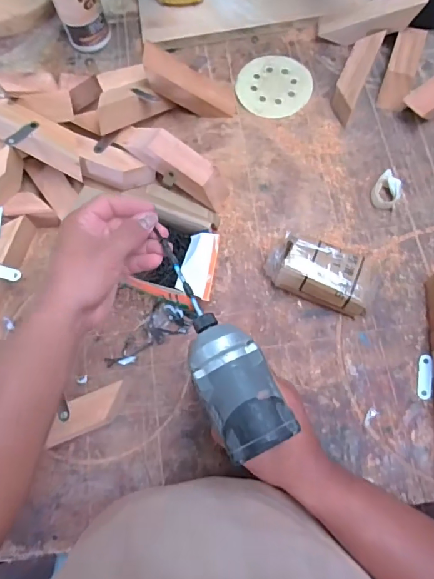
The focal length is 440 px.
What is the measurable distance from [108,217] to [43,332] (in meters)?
0.119

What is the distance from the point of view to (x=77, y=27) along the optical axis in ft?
2.286

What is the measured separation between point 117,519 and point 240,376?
14.9 cm

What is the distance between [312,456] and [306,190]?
1.299 ft

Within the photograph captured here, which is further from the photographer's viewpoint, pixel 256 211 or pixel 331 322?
pixel 256 211

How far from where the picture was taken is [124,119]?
63.0cm

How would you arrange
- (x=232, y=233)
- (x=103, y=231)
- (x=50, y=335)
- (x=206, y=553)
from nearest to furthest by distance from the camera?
(x=206, y=553), (x=50, y=335), (x=103, y=231), (x=232, y=233)

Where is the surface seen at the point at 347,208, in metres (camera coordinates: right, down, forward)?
(0.188, -0.117, 0.630)

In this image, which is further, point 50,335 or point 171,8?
point 171,8

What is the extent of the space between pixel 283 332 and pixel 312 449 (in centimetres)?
21.2

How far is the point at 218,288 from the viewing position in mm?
604

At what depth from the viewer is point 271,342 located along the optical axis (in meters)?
0.577

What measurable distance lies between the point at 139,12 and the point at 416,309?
0.662m

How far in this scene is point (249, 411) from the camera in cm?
31.5

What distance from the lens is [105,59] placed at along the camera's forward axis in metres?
0.728

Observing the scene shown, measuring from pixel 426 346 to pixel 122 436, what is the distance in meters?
0.406

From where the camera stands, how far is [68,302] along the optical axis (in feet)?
1.193

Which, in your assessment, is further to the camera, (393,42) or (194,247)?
(393,42)

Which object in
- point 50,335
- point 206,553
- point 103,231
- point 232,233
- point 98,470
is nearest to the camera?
point 206,553

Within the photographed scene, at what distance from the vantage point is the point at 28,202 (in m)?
0.620

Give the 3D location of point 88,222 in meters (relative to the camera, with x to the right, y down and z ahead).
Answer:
(-0.117, -0.060, 0.396)

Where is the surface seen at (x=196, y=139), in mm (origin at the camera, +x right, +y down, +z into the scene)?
(-33, -235, 681)

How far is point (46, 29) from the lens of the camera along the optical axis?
76.6cm
